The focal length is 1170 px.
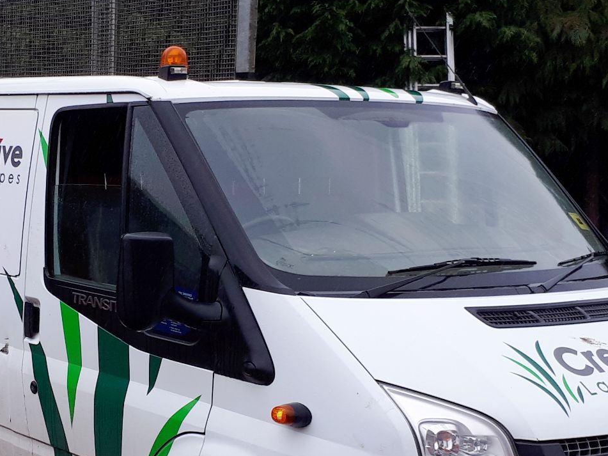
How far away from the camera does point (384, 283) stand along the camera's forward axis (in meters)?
3.80

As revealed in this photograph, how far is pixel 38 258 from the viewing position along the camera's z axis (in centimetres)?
453

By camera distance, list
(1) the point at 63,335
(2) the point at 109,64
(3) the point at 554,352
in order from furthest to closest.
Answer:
(2) the point at 109,64
(1) the point at 63,335
(3) the point at 554,352

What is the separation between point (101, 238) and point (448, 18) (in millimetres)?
6115

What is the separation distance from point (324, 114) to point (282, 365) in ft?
3.92

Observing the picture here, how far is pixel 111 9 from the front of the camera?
7.27 m

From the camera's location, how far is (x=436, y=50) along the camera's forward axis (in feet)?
35.6

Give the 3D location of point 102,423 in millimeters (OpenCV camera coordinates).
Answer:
(-735, 712, 4207)

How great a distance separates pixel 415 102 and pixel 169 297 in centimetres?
147

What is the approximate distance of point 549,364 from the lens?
3.50 metres

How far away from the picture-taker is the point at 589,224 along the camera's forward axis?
4625mm

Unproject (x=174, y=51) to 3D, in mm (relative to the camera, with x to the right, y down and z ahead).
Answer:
(-535, -728, 4849)

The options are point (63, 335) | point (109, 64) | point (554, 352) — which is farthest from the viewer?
point (109, 64)

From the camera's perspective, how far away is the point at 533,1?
36.3 feet

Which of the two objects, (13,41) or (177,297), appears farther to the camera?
(13,41)

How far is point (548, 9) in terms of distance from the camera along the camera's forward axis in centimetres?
1109

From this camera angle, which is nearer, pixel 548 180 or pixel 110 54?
pixel 548 180

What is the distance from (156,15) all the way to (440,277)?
4005mm

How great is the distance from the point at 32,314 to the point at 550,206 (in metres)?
2.05

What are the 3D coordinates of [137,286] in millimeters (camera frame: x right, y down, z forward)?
(-527, 184, 3682)

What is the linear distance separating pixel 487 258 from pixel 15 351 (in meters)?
1.91

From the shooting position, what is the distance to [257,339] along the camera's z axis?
11.9ft

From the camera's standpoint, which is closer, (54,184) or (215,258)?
(215,258)
